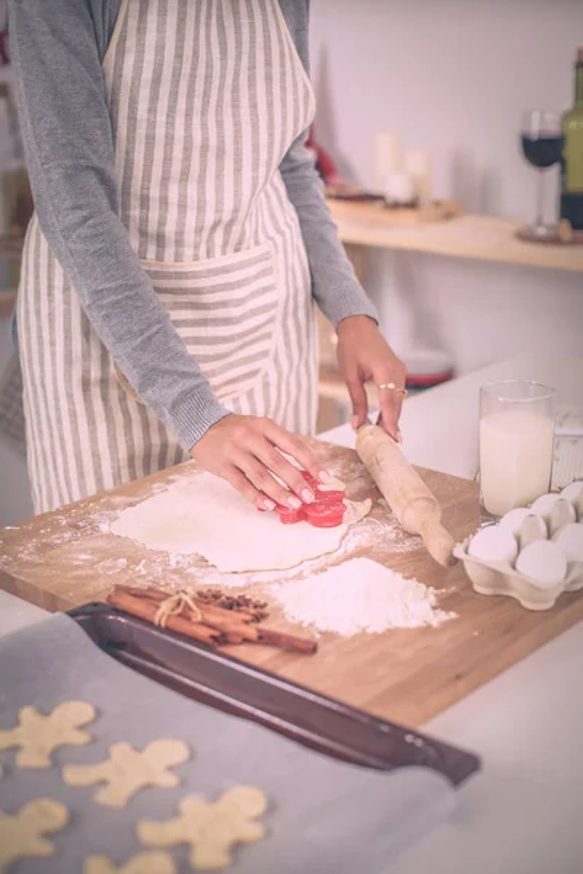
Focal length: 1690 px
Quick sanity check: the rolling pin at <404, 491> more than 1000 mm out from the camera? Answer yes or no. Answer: yes
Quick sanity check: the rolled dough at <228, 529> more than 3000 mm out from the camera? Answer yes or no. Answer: no
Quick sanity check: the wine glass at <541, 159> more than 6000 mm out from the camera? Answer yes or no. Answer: no
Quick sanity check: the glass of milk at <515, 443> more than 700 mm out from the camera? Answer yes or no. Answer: yes
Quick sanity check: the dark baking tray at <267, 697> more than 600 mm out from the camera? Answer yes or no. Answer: yes
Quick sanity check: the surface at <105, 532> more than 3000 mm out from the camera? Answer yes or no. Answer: no
